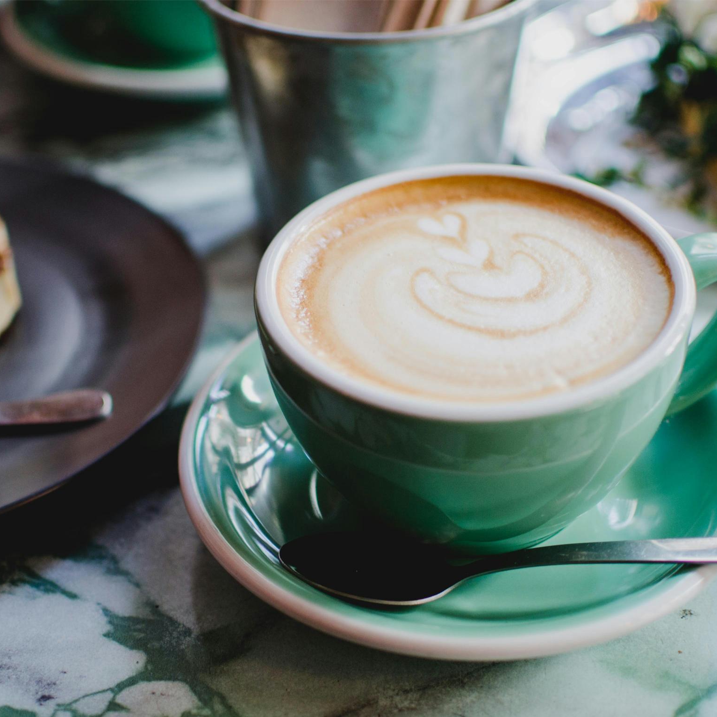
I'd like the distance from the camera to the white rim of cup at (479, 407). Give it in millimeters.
approx. 287 millimeters
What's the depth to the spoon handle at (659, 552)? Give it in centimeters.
approx. 30.0 centimeters
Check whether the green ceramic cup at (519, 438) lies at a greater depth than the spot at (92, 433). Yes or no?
no
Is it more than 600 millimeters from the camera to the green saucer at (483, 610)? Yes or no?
no
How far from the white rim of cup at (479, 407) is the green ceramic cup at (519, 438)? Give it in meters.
approx. 0.012 meters
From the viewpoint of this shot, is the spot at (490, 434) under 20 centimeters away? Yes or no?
no
